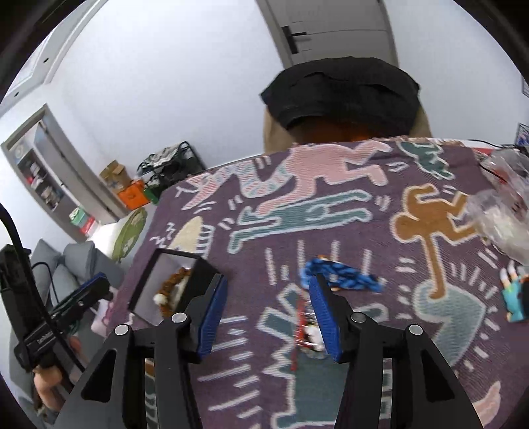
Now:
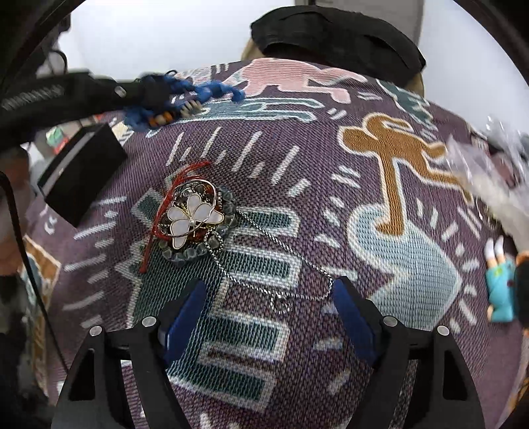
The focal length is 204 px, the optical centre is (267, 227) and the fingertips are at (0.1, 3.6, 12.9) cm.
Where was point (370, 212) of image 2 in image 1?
[424, 287]
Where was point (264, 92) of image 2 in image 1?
[317, 189]
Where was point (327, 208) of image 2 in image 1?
[399, 295]
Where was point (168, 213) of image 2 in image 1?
[306, 331]
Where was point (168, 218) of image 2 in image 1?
[306, 333]
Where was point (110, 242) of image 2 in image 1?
[248, 354]
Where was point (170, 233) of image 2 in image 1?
[311, 342]
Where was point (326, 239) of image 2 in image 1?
[403, 316]
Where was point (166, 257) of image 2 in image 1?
[312, 357]
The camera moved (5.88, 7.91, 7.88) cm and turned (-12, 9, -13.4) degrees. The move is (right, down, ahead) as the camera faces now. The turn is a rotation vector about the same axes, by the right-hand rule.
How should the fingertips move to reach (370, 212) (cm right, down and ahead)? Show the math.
In image 1: (424, 287)
Lens distortion: too large to triangulate
Depth by eye ≈ 14.2 cm
Right of the camera ≈ 7.9 cm
Down from the camera ≈ -1.1 cm
Offset = (right, down, depth) − fingertips = (7.9, -1.1, 14.2) − (0.1, 3.6, 12.9) = (7.8, -4.7, 1.3) cm
Between the fingers? no
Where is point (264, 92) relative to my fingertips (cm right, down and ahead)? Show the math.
In image 1: (317, 189)
Lens distortion: too large to triangulate
Depth by eye ≈ 25.2 cm
Right of the camera ≈ -0.5 cm
Down from the camera ≈ -19.8 cm
Offset = (right, down, depth) − fingertips = (-0.5, -19.8, 25.2) − (0.1, 3.6, 12.9) = (-0.6, -23.4, 12.3) cm
Between the fingers? no
